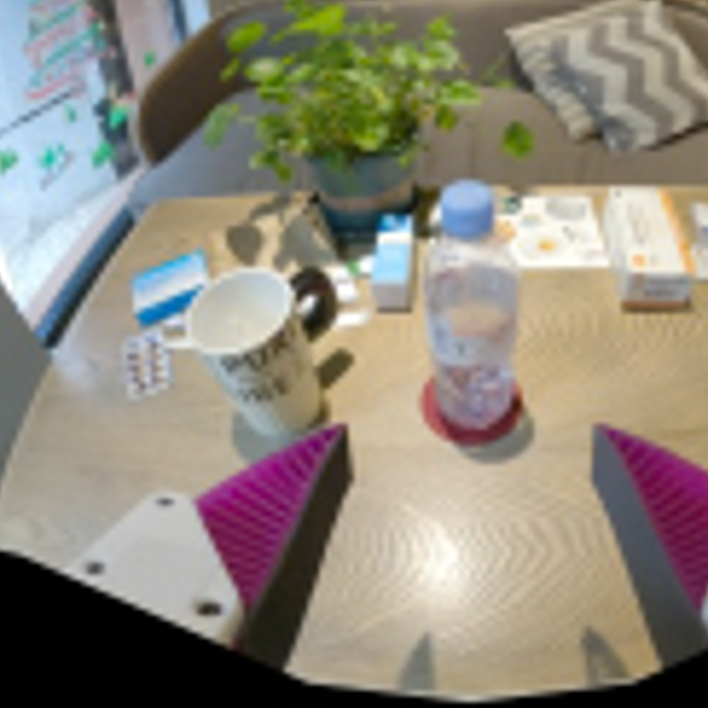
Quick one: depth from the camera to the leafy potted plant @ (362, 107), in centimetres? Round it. around 47 centimetres
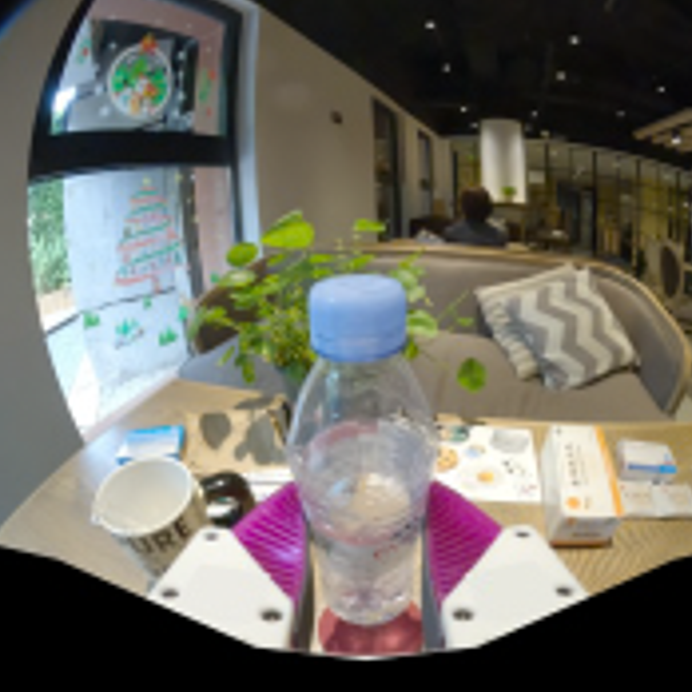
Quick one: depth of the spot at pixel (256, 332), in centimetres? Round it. around 43 centimetres
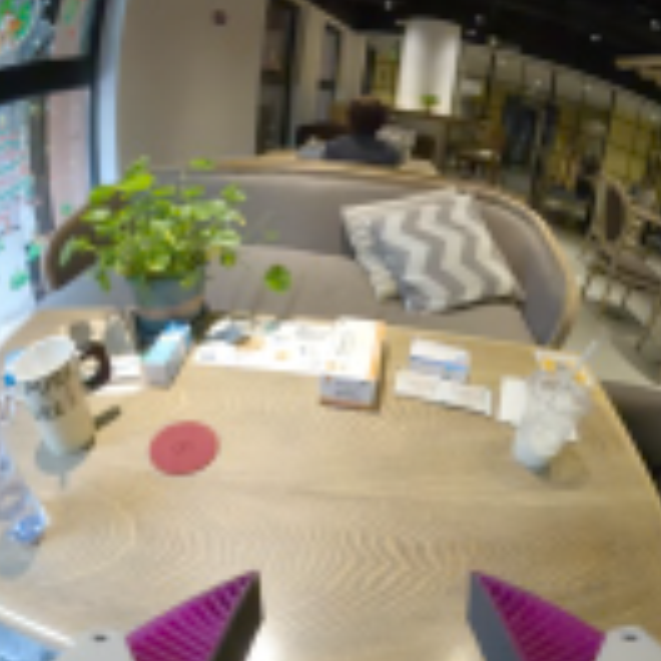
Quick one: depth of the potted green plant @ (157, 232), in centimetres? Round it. around 62 centimetres
